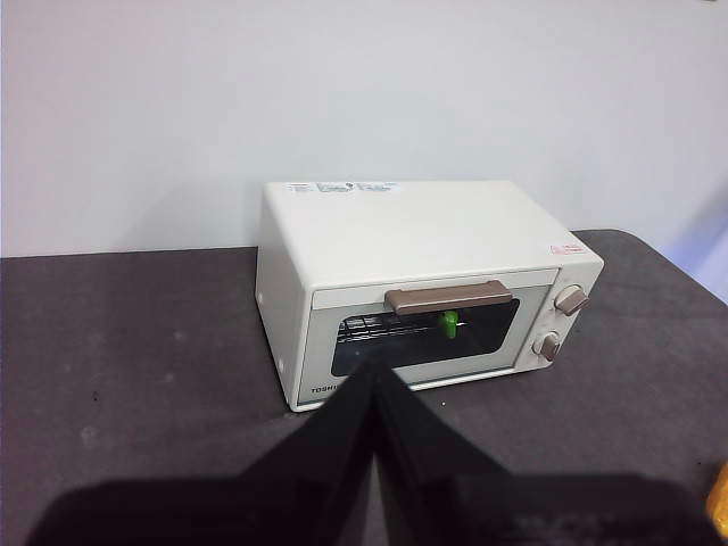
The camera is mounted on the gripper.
**What's the depth of the spot at pixel (560, 188) in this frame? In millimeters, please.**
Roughly 1053 mm from the viewpoint.

**What's the depth of the spot at pixel (559, 290) in this frame? In millimeters, please.**
Roughly 610 mm from the viewpoint.

**What's the depth of the spot at pixel (58, 411) in this frame? In millimeters, please.**
Roughly 556 mm from the viewpoint.

**What's the depth of the spot at pixel (586, 197) in this frame? In millimeters, please.**
Roughly 1095 mm from the viewpoint.

